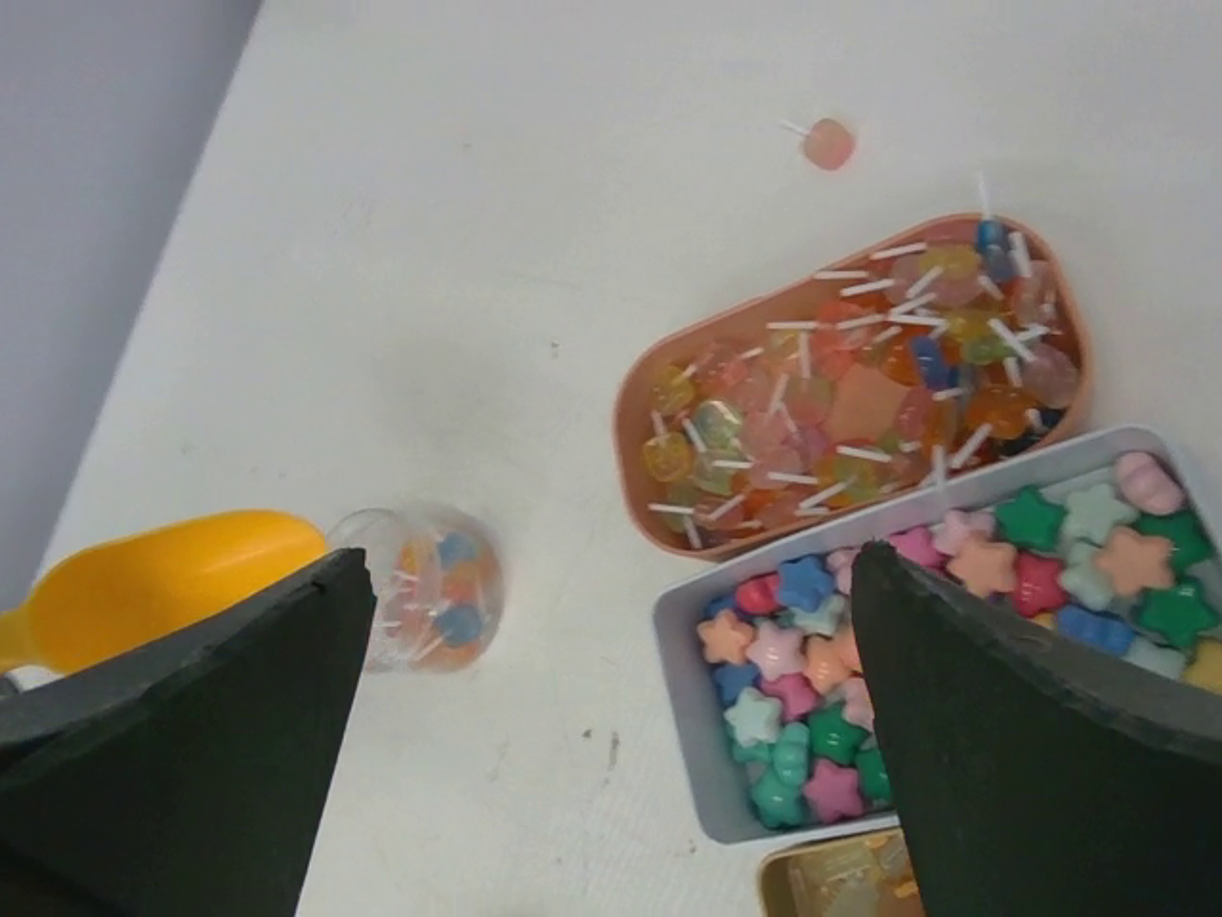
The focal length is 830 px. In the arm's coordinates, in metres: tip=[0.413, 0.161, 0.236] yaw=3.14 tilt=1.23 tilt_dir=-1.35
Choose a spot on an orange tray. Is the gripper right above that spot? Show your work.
Orange tray: pixel (791, 304)
Going straight down, the gripper lands at: (907, 643)
Gap right in the image ≈ -0.024 m
Gap up in the image ≈ 0.139 m
Image right, in the arm's axes = (cos(yaw), sin(yaw)) = (cos(3.14), sin(3.14)) = (-1.000, 0.002)
Image up, in the arm's axes = (-sin(yaw), cos(yaw)) = (-0.002, -1.000)
Move = gap right × image right + gap up × image up = -0.024 × (-1.000, 0.002) + 0.139 × (-0.002, -1.000) = (0.024, -0.139) m
Goal = tip + move = (0.413, 0.161) + (0.024, -0.139) = (0.437, 0.022) m
Distance to move = √(0.024² + (-0.139)²) = 0.141 m
Lined up (within 0.02 m)? 0.141 ≥ 0.02, so no
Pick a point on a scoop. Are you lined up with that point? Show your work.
Scoop: pixel (146, 583)
Going straight down, the gripper lands at: (907, 643)
Gap right in the image ≈ -0.270 m
Gap up in the image ≈ 0.026 m
Image right, in the arm's axes = (cos(yaw), sin(yaw)) = (cos(3.14), sin(3.14)) = (-1.000, 0.002)
Image up, in the arm's axes = (-sin(yaw), cos(yaw)) = (-0.002, -1.000)
Move = gap right × image right + gap up × image up = -0.270 × (-1.000, 0.002) + 0.026 × (-0.002, -1.000) = (0.270, -0.027) m
Goal = tip + move = (0.413, 0.161) + (0.270, -0.027) = (0.683, 0.134) m
Distance to move = √(0.270² + (-0.027)²) = 0.271 m
Lined up (within 0.02 m)? 0.271 ≥ 0.02, so no
